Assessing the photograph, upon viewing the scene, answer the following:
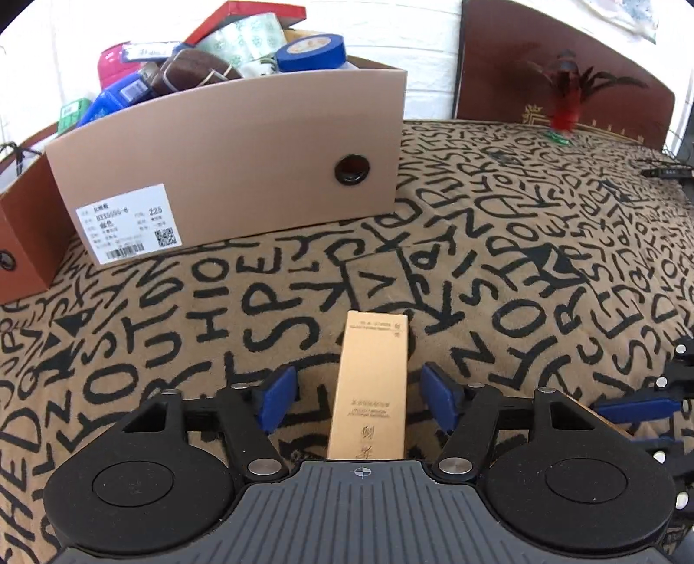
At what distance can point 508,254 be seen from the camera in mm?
227

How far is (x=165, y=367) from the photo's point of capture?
0.512 ft

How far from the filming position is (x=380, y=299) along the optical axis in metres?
0.195

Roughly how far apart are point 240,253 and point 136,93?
145 millimetres

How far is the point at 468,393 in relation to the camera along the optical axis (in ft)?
0.344

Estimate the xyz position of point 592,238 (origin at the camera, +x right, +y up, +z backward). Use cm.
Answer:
(23.0, 5.5, -25.7)

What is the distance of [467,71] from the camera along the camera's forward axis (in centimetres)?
42.9

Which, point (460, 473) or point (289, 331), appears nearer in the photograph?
point (460, 473)

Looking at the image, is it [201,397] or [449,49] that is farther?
[449,49]

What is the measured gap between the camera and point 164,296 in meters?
0.190

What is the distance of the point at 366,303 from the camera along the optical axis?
19.3 cm

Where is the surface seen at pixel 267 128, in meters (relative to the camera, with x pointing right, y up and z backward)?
(-0.058, 0.104, -0.179)

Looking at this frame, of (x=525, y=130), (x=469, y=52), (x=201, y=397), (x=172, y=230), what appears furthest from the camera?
(x=525, y=130)

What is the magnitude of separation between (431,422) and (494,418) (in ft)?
0.221

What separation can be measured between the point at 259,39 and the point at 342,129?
0.471 ft

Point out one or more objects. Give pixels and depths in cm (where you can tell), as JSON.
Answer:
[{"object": "gold box", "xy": [371, 385], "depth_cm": 13.1}, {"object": "pink tin", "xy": [115, 65]}, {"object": "blue tape roll", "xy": [312, 52], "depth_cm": 19.1}, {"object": "carton", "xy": [243, 173], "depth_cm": 19.7}, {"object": "brown pouch", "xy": [190, 75], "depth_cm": 14.7}, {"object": "clear tape roll", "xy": [243, 39]}]

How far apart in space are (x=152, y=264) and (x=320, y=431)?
0.180 metres

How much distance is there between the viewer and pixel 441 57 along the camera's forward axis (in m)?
0.417
